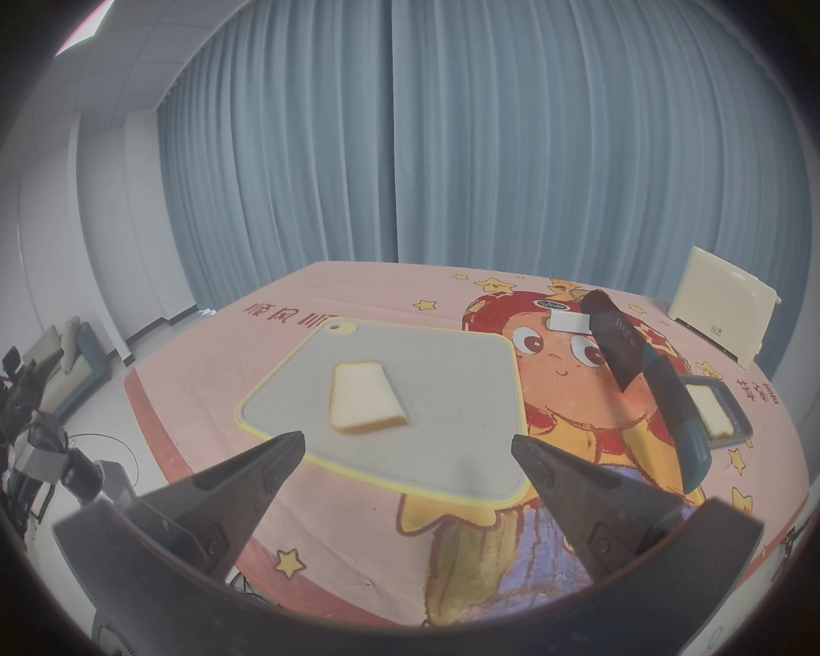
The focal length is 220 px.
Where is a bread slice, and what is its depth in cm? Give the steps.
Position in the image: (365, 404)
Edges: (330, 402), (392, 390)
Apparent size = √((392 − 330)² + (402 − 390)²) = 63 px
Real size ≈ 5.4 cm
Depth = focal length × real size ÷ apparent size = 220 × 5.4 ÷ 63 = 18.9 cm
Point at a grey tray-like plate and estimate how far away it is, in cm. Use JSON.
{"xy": [454, 381], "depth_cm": 20.4}
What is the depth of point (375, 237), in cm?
103.9
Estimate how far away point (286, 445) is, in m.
0.080
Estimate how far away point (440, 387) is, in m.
0.199
